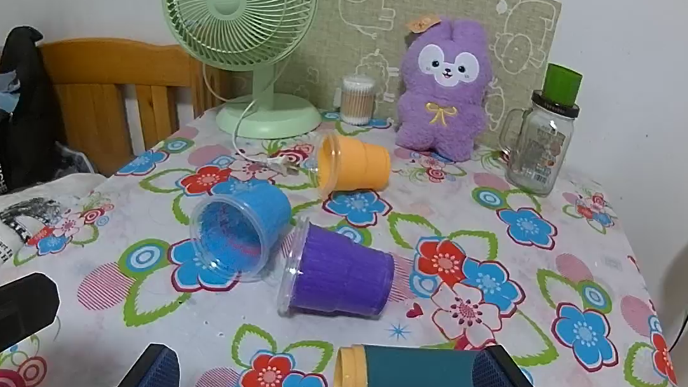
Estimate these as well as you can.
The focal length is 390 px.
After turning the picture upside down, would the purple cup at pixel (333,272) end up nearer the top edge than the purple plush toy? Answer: yes
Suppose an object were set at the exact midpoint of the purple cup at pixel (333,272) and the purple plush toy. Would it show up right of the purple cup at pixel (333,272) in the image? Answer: yes
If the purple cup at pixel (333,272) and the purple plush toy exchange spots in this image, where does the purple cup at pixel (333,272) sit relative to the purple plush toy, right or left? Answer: right
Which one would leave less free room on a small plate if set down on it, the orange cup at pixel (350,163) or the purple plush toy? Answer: the purple plush toy
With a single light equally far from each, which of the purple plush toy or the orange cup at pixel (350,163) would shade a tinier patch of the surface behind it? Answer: the orange cup
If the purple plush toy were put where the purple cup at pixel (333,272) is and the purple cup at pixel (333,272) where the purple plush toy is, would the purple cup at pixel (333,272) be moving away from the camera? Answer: yes
